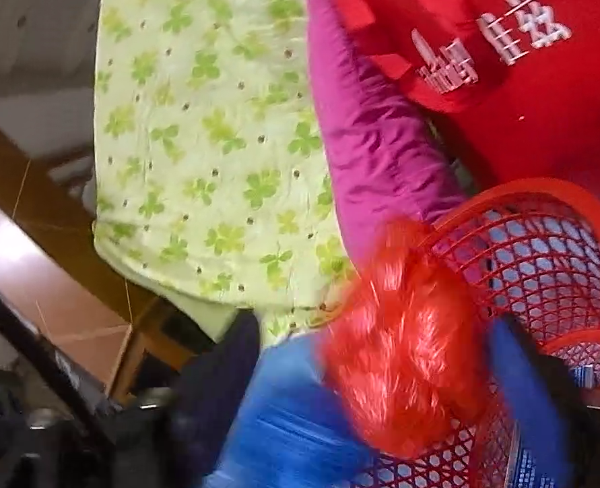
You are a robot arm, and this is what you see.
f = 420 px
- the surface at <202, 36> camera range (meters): 1.09
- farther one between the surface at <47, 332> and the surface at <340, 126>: surface at <47, 332>
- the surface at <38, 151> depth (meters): 2.98
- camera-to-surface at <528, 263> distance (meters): 0.25
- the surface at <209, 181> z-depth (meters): 1.23
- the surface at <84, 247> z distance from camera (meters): 1.40
